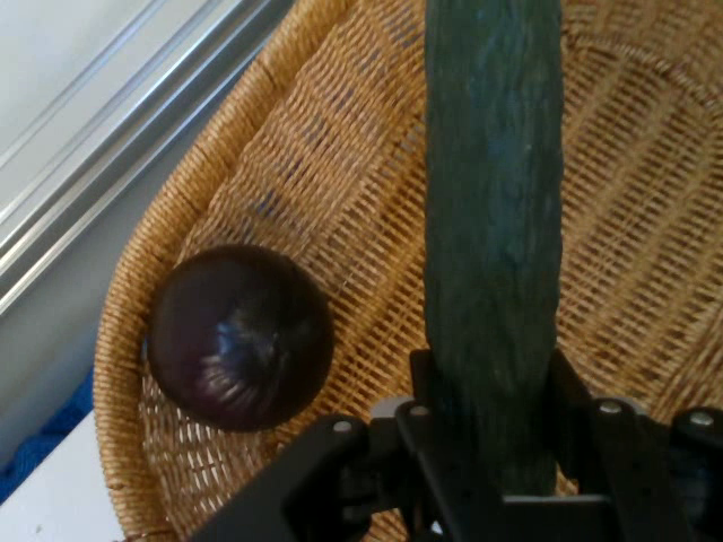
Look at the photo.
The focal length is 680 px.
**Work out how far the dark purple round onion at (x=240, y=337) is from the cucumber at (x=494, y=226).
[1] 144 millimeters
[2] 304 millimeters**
1

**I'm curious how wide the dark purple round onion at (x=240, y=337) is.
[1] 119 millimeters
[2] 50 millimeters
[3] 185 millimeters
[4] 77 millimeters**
4

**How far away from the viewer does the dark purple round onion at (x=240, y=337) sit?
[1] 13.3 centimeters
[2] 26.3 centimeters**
2

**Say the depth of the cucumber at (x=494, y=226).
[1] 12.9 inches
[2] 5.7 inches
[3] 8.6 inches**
2

